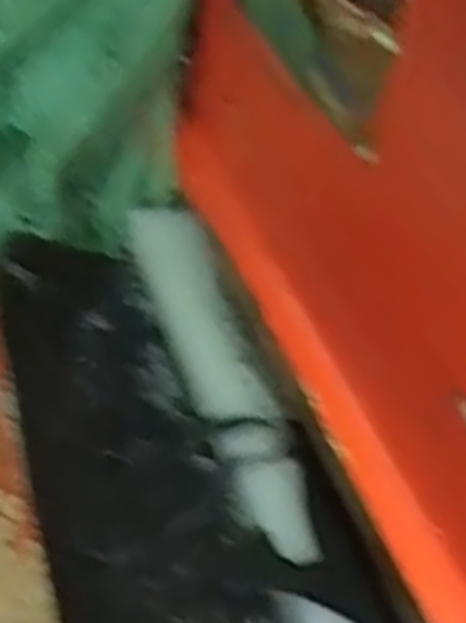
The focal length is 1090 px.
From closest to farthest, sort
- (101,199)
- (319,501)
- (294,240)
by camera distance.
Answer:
(319,501)
(294,240)
(101,199)

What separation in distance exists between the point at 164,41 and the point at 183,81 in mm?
37

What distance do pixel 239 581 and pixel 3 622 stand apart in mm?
141

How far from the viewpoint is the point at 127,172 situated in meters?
0.948

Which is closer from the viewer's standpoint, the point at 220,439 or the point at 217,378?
the point at 220,439

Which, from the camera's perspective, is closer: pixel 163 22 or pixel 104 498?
pixel 104 498

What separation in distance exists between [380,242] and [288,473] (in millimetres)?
153

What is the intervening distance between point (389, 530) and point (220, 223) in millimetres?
328

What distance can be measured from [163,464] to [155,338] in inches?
5.36

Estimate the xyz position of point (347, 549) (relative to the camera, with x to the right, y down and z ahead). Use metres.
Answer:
(0.068, 0.140, 0.637)

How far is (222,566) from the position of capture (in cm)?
64.6

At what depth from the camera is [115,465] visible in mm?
743

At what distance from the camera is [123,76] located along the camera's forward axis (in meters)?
0.967

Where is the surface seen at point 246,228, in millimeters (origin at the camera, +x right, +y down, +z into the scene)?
(10, -61, 827)

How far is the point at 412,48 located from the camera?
590 mm

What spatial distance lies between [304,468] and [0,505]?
0.628 ft

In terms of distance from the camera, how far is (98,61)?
946 mm

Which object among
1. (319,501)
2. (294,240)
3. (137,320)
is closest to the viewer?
(319,501)

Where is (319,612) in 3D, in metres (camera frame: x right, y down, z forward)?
(0.049, 0.170, 0.607)

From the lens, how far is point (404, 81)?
612 millimetres

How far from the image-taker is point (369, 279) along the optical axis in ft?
2.250

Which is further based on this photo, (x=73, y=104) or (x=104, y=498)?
(x=73, y=104)

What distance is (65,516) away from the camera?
0.719 meters
